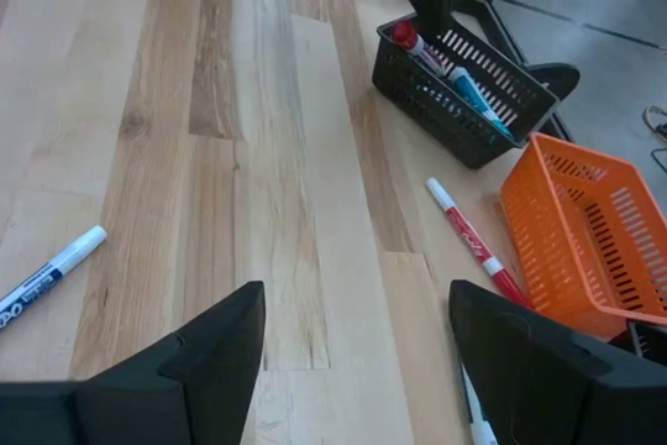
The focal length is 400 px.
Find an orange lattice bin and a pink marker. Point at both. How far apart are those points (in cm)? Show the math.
Orange lattice bin: pixel (607, 267), depth ~ 33.8 cm
Pink marker: pixel (406, 37), depth ~ 34.0 cm
Difference across the image ~ 25.9 cm
Depth difference = 34.0 - 33.8 = 0.2 cm
Distance = sqrt(difference across the image**2 + depth difference**2) = sqrt(25.9**2 + 0.2**2) = 25.9 cm
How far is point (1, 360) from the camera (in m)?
0.180
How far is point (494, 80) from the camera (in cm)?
39.9
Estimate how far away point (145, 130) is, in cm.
27.2
